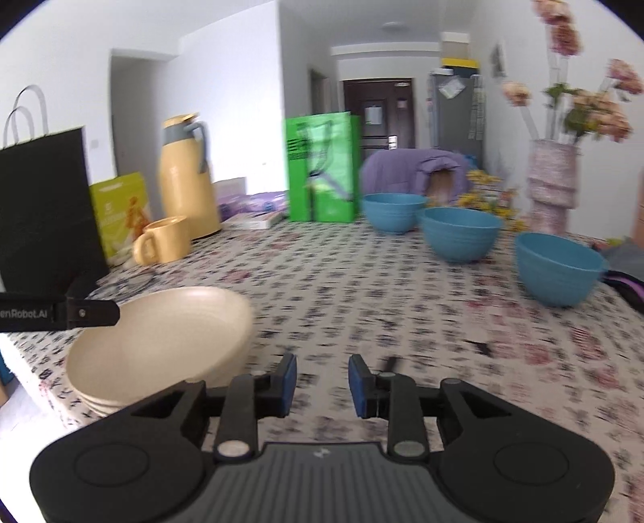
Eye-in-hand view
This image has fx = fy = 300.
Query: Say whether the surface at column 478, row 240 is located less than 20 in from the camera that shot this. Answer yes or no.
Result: Yes.
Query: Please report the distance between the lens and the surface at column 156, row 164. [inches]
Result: The depth is 127.5 in.
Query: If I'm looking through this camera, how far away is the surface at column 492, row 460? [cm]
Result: 4.7 cm or so.
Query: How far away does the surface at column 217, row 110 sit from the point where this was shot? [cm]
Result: Maybe 270.6 cm.
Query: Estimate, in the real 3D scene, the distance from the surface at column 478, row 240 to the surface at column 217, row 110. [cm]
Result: Best guess: 329.3 cm.
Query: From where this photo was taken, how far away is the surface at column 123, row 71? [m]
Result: About 2.671 m from the camera.
